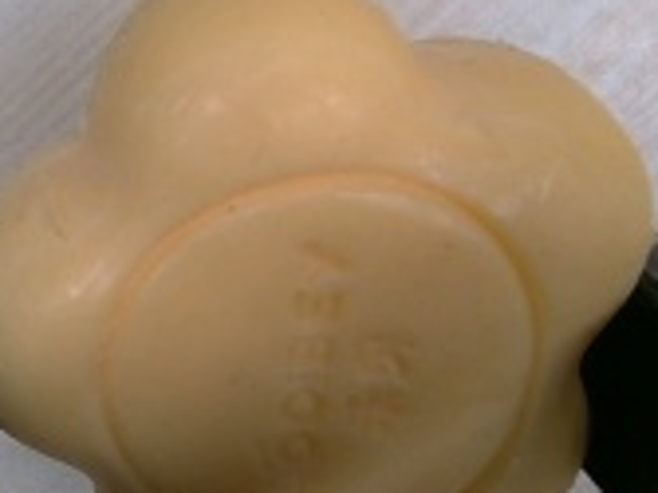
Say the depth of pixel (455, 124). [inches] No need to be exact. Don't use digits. Three inches.
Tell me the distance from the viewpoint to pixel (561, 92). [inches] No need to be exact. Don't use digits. Three inches.
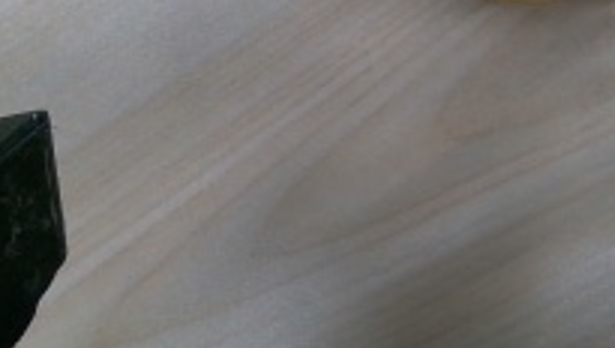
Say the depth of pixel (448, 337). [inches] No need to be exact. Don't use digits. Five inches.
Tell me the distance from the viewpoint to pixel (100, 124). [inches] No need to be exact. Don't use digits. Five inches.
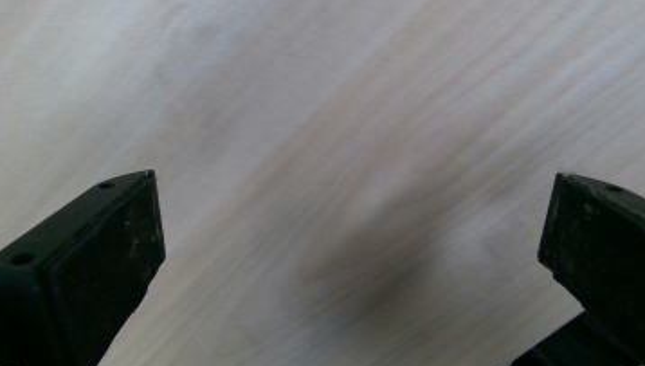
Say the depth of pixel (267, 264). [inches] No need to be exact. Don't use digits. Five inches.
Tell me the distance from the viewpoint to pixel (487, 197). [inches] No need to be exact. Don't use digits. Five inches.
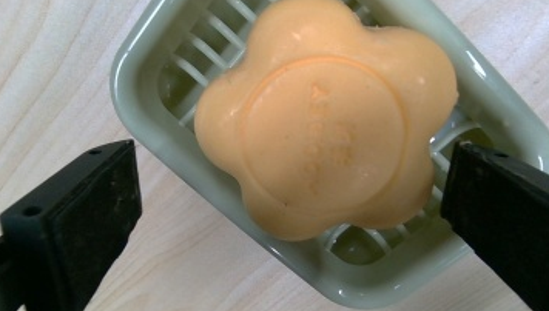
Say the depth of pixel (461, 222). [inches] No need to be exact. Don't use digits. Three inches.
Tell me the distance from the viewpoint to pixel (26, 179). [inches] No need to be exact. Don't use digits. Six inches.
